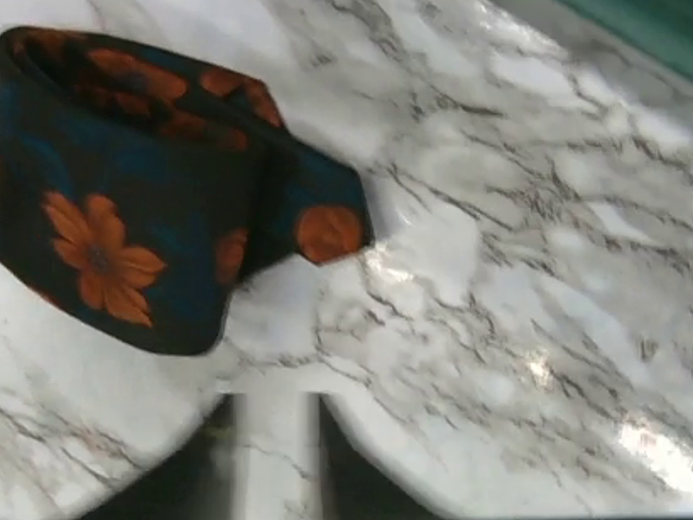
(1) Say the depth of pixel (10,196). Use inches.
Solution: 8.0
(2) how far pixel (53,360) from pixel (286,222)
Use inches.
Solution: 5.6
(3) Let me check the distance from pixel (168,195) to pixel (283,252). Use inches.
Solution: 2.1
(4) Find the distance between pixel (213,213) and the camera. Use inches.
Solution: 7.4
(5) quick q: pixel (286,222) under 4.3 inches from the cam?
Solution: no
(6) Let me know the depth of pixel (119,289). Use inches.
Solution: 7.7
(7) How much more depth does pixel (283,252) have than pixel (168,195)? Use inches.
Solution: 1.7
